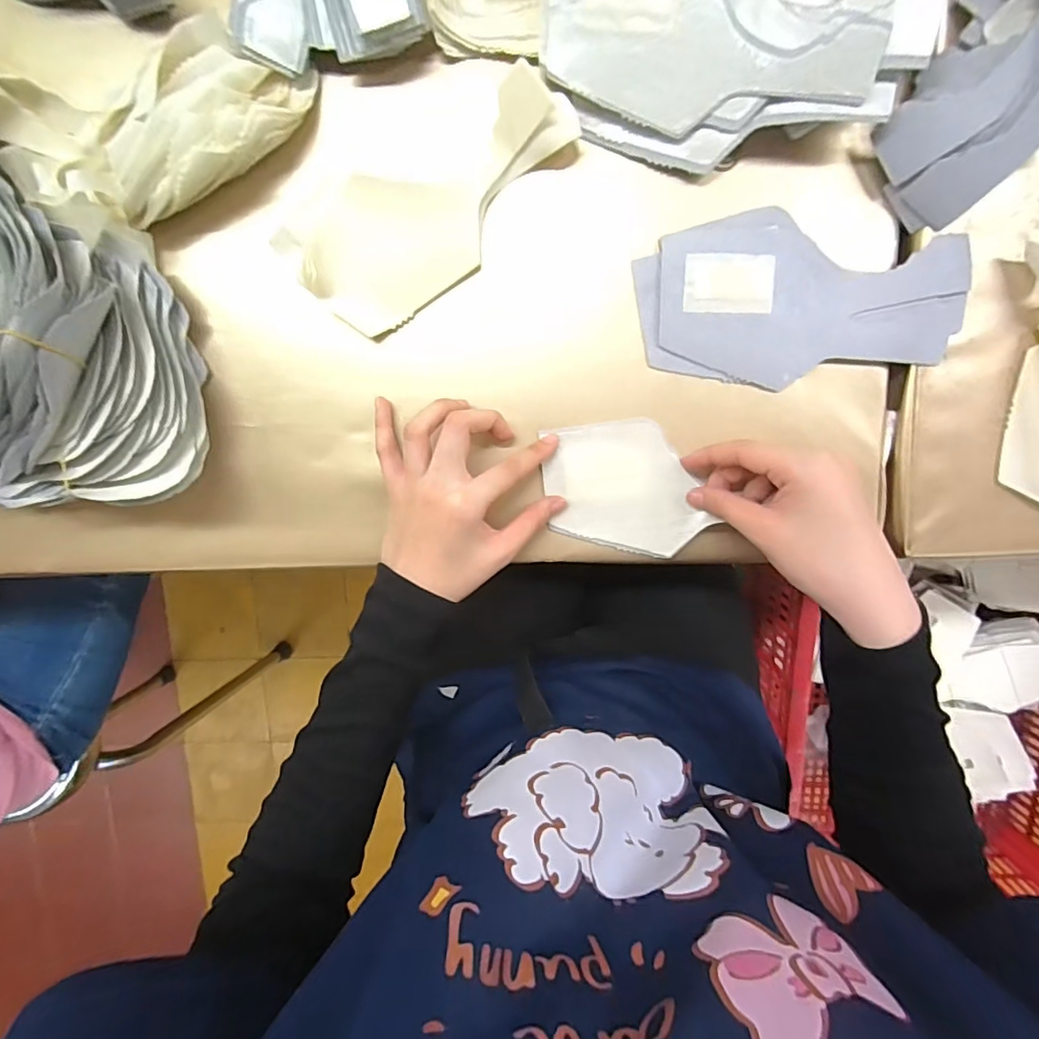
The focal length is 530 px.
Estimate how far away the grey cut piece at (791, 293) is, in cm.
33.9
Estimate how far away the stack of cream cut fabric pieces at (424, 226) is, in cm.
32.2
